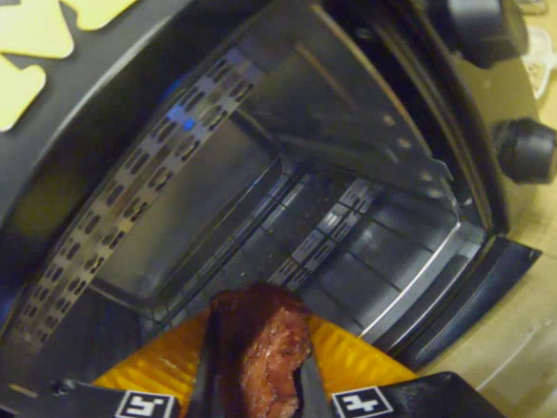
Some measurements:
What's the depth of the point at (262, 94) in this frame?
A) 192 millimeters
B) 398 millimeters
A) 192 millimeters
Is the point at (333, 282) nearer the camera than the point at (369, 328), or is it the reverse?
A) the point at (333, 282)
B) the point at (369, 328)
B) the point at (369, 328)
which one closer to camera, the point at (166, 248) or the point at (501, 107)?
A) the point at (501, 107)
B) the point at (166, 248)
A) the point at (501, 107)
